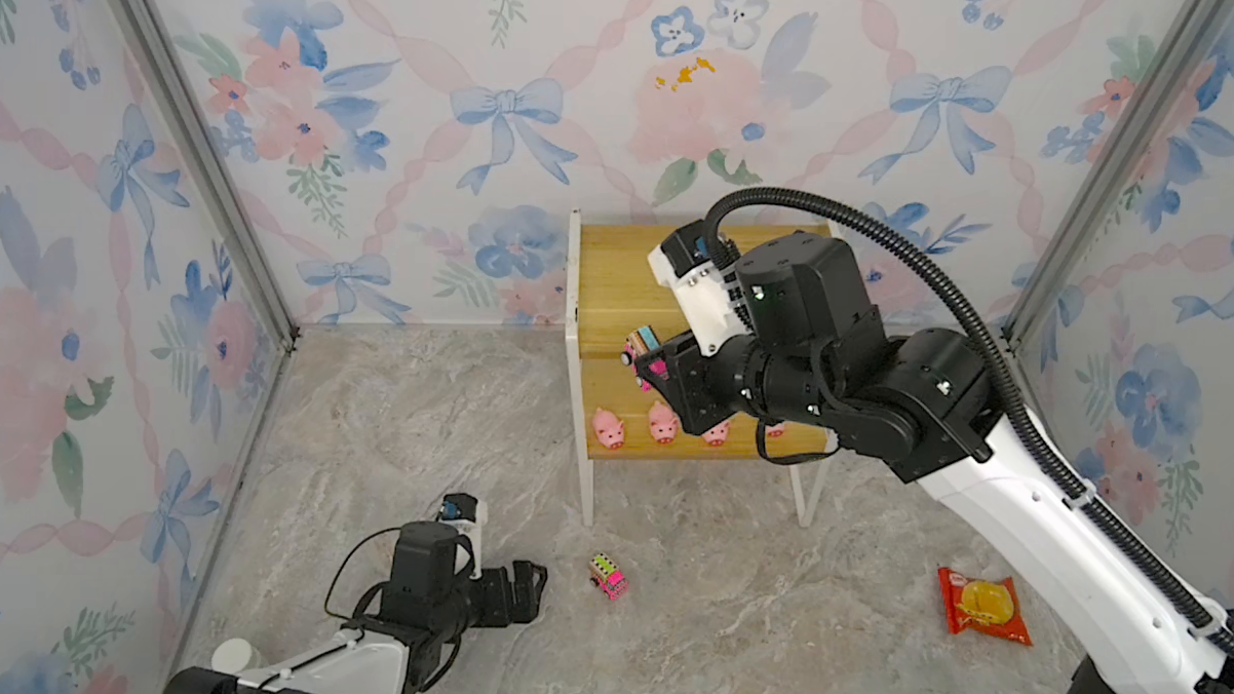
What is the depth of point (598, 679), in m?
0.88
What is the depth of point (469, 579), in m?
0.81
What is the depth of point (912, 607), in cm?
93.7
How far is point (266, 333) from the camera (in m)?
1.22
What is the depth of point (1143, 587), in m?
0.42
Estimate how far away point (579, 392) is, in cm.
78.6
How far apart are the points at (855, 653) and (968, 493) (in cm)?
52.3
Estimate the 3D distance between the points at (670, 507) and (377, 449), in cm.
42.1
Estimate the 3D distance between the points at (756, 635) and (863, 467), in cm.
30.1
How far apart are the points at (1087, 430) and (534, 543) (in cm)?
79.5
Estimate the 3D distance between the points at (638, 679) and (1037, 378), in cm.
81.5
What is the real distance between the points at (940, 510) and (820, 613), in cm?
23.5
